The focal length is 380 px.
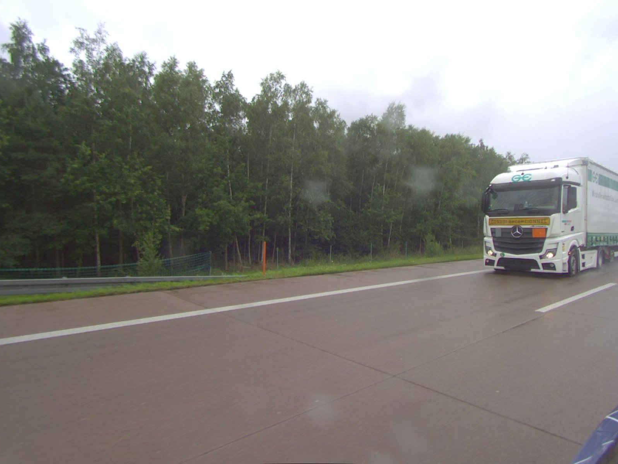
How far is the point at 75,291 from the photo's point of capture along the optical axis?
8319mm

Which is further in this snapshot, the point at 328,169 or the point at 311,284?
the point at 328,169

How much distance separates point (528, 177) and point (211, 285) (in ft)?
35.0

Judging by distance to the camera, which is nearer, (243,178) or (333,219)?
(243,178)

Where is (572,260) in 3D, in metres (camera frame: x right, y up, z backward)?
(8.34, -0.88, -12.13)

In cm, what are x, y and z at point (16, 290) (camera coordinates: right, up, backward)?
(-597, -116, -785)

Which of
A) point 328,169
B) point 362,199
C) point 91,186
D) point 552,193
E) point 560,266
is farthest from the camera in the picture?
point 362,199

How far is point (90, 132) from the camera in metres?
22.5

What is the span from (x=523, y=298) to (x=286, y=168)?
25.6m

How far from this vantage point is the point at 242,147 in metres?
28.8

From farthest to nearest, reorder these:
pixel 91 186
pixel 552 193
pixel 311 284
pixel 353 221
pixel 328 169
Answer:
pixel 353 221 > pixel 328 169 > pixel 91 186 > pixel 552 193 > pixel 311 284

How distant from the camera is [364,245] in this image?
34.9 meters

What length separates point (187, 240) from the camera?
85.8 feet

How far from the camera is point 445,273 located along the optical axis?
12.7 meters

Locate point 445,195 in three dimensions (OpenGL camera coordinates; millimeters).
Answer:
(14782, 3852, -41329)

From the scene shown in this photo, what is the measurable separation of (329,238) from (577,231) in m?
19.9

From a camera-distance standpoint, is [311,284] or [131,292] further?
[311,284]

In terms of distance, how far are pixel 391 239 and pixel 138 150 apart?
27.1 m

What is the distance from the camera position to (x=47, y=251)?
23290 millimetres

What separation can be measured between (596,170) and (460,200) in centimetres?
3648

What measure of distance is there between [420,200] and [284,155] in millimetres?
15956

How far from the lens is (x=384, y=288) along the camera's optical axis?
9710mm

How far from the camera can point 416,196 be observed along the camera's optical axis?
41.0 metres
